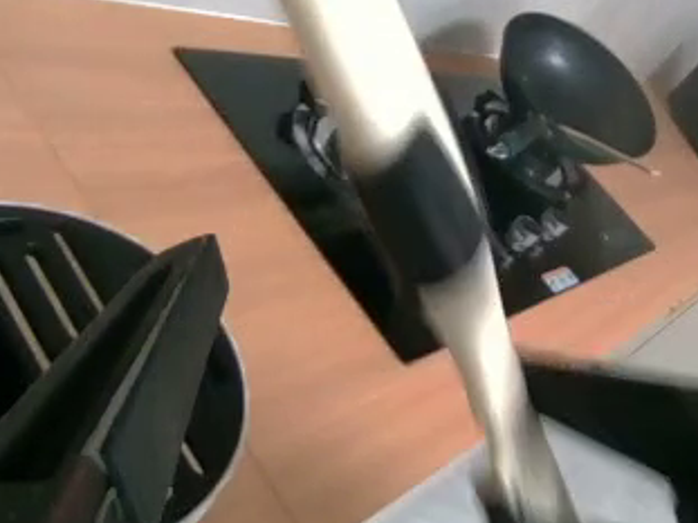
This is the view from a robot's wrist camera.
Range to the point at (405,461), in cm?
61.1
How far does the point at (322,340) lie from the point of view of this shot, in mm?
646
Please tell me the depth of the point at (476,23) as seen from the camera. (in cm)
110.9
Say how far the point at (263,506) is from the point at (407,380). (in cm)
21.4
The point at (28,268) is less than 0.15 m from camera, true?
no
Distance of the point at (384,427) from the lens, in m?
0.622
